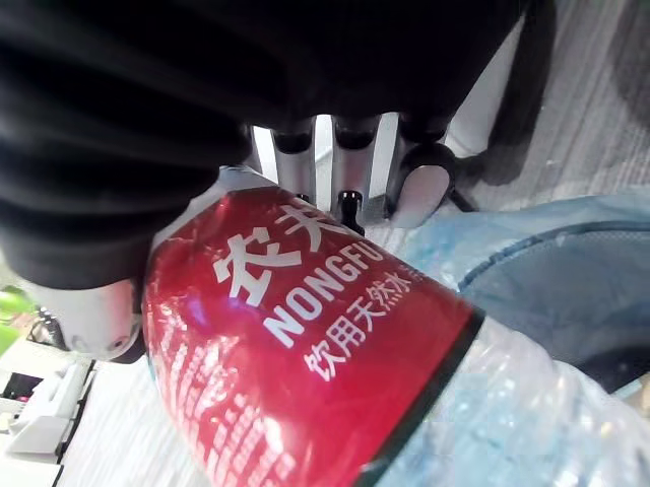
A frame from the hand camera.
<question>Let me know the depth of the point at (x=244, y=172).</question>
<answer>~86mm</answer>
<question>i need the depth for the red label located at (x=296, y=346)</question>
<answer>~61mm</answer>
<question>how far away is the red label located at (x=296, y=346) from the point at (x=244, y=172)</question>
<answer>~51mm</answer>
